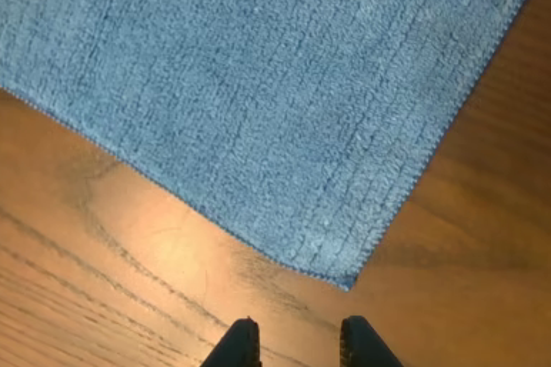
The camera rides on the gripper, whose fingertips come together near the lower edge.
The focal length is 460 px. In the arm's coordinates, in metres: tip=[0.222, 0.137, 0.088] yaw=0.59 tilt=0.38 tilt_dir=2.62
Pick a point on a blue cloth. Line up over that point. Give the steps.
Blue cloth: at (261, 56)
Where the gripper would land: (337, 244)
Offset right in the image ~ -0.032 m
Offset up in the image ~ 0.078 m
Image right, in the arm's axes = (cos(yaw), sin(yaw)) = (cos(0.59), sin(0.59)) = (0.831, 0.556)
Image up, in the arm's axes = (-sin(yaw), cos(yaw)) = (-0.556, 0.831)
Move = offset right * image right + offset up * image up = -0.032 * (0.831, 0.556) + 0.078 * (-0.556, 0.831) = (-0.070, 0.047) m
New position = tip + move = (0.222, 0.137) + (-0.070, 0.047) = (0.152, 0.184) m
Distance to move = sqrt((-0.070)**2 + 0.047**2) = 0.084 m
Lined up before moving (within 0.02 m)? 0.084 >= 0.02, so no
